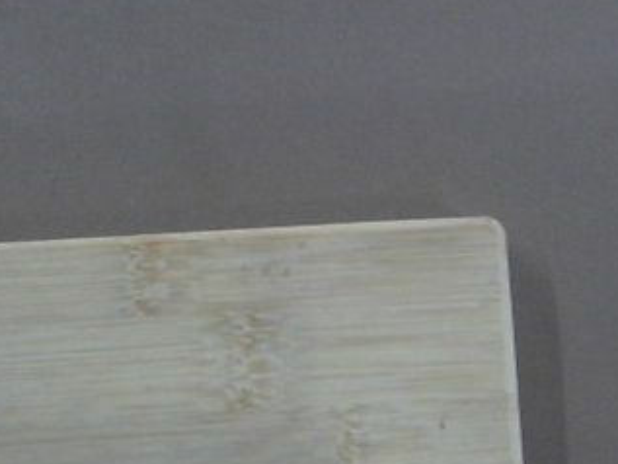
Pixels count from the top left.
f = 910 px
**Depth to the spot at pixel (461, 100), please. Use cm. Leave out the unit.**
19.6

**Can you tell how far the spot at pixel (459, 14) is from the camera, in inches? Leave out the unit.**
7.8

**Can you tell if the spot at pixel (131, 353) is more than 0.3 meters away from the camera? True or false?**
False.

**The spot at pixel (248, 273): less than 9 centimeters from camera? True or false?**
False.

